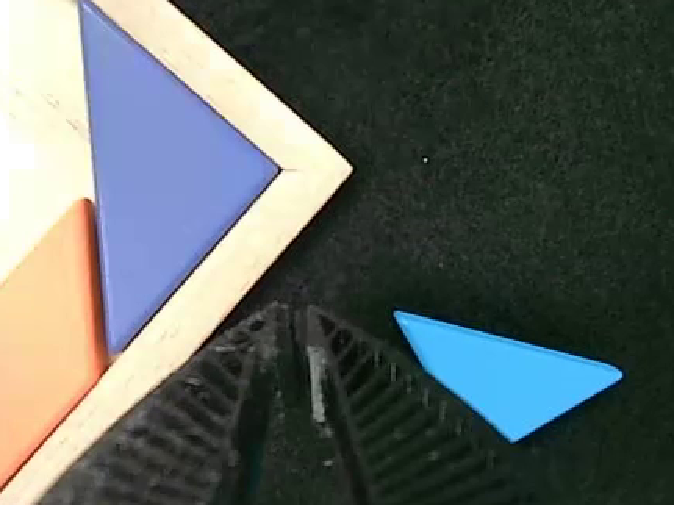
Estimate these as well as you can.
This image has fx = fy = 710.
**Question:** What depth does the camera see pixel (648, 485) at (millimeters)?
**Answer:** It's roughly 155 mm from the lens.

**Question:** Would you say pixel (191, 390) sits under 240 mm away from the camera? Answer yes or no.
**Answer:** Yes

**Question:** How far is pixel (501, 358) from where the picture was taken (millimeters)?
**Answer:** It's 141 mm away.

**Question:** Could you check if pixel (160, 96) is closer to the camera than 200 mm? Answer yes or no.
**Answer:** Yes

